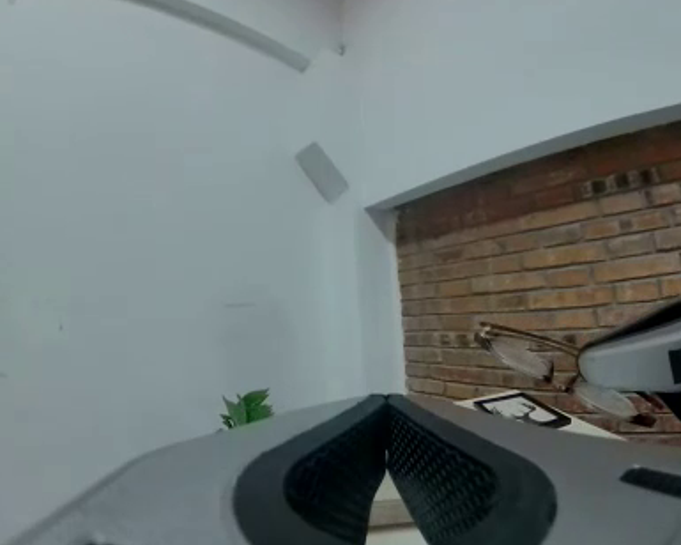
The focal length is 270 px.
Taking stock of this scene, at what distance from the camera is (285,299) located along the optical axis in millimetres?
913

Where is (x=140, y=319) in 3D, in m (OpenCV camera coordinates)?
(-0.529, 0.123, 0.635)

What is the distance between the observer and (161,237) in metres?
0.697

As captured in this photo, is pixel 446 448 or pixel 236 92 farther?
pixel 236 92

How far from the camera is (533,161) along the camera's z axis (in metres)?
0.648

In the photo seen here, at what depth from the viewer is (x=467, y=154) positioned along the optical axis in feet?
2.219

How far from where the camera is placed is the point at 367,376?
903 millimetres

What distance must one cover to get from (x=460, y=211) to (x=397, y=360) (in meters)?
0.609

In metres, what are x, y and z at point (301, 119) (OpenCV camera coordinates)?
(-0.174, -0.626, 1.015)

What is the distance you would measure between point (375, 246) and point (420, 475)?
96.2 cm

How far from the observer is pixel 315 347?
95.8cm

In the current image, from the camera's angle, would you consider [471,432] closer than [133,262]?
Yes

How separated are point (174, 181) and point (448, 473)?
91.4 cm

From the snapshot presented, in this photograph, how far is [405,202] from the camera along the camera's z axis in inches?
40.58

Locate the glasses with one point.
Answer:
[520, 356]

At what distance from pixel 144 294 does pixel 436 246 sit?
0.919 m

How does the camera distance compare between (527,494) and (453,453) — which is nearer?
(527,494)

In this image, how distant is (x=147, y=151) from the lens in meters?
0.683
